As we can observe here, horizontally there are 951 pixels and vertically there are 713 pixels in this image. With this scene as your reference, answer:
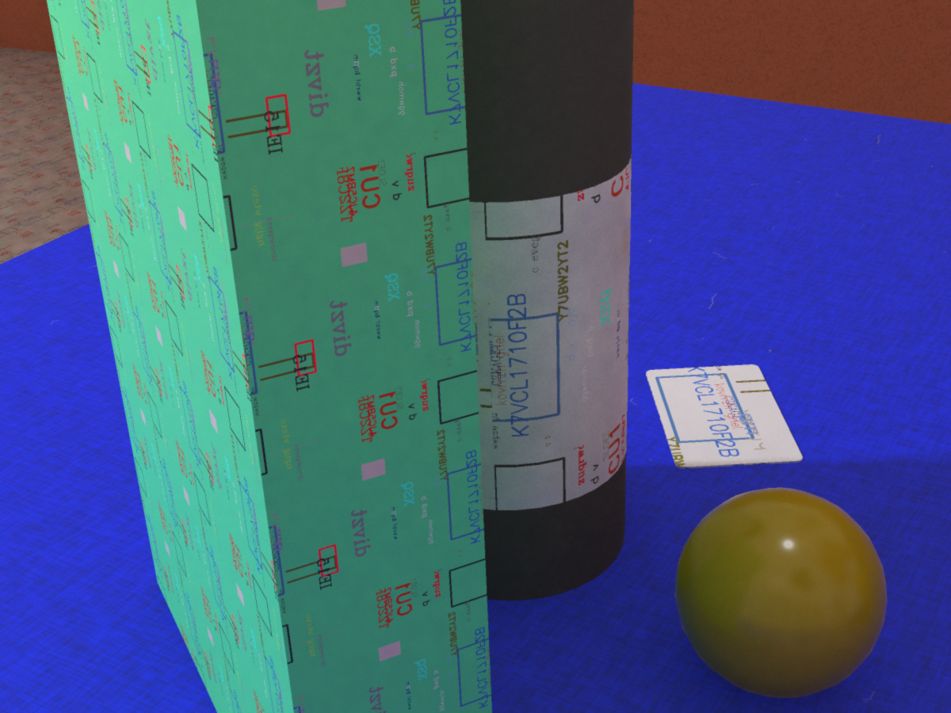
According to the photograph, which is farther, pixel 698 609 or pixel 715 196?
pixel 715 196

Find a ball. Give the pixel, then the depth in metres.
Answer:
[781,592], 0.392 metres

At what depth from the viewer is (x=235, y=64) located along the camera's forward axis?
0.240 meters

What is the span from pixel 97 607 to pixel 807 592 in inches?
10.13

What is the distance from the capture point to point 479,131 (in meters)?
0.395

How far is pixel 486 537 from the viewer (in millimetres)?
466

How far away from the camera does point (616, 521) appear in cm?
48.9

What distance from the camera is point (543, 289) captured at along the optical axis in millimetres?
421

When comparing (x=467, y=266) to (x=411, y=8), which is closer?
(x=411, y=8)

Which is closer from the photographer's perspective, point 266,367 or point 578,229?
point 266,367

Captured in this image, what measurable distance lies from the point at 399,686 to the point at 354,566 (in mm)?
40

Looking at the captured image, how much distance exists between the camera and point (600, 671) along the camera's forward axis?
0.443 m

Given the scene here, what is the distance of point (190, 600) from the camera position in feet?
1.394

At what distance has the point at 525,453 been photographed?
0.449 m

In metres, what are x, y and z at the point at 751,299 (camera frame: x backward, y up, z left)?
(-0.693, 0.030, -0.146)

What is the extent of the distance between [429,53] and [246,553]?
13.1 centimetres

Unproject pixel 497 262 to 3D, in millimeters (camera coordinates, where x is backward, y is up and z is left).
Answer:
(-415, 30, -7)

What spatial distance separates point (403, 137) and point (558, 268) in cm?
16.4
